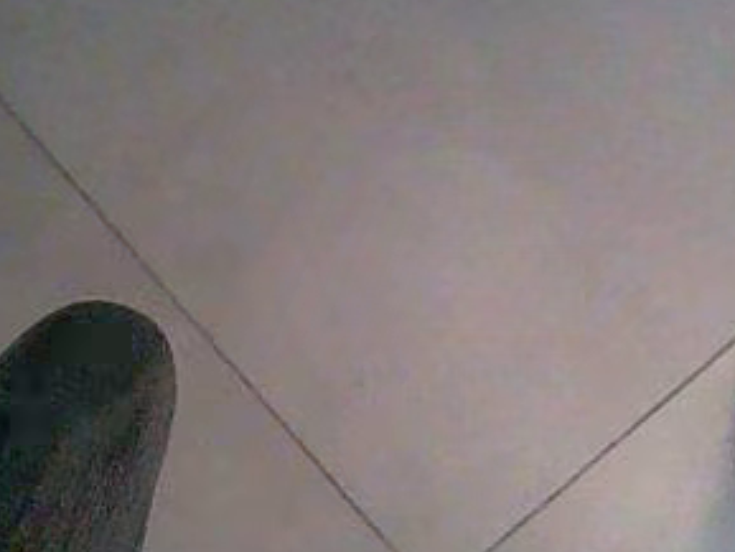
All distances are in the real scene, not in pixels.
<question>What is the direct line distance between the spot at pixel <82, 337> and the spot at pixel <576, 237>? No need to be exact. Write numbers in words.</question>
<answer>fifty-four centimetres</answer>
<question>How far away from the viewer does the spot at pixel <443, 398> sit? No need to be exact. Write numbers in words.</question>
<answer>sixty-three centimetres</answer>
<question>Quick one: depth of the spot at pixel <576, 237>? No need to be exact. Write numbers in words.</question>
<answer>sixty-two centimetres</answer>
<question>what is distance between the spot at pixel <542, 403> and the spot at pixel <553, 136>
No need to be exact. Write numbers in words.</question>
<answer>sixteen centimetres</answer>
